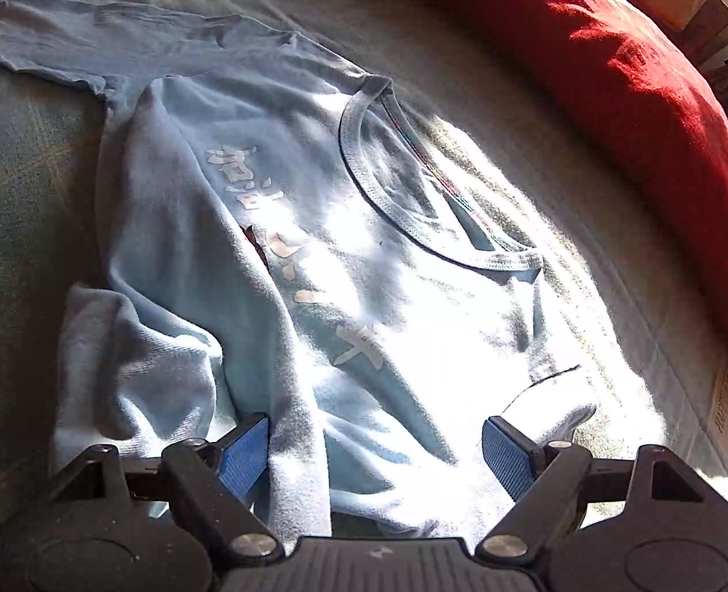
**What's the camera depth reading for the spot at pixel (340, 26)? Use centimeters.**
36.5

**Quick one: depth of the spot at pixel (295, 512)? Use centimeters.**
12.1

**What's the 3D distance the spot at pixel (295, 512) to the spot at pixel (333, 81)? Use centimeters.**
30.9

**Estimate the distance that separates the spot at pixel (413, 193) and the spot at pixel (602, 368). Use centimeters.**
19.7

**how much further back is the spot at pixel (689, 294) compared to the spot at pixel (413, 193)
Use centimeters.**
12.0

